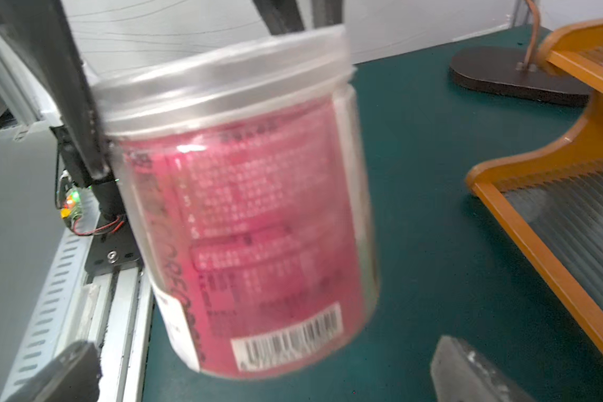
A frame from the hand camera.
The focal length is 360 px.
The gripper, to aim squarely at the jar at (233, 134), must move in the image up.
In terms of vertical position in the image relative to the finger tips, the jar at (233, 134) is further up.
